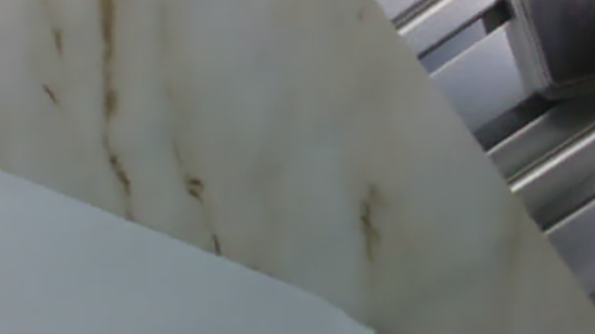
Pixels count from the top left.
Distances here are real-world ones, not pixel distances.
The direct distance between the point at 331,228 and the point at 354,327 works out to 42 mm.
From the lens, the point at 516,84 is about 369 mm away.
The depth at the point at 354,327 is 365 mm.
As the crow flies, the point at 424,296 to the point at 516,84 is 95 mm.
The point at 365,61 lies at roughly 368 mm from the camera.
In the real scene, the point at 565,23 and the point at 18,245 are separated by 244 mm, point to point.
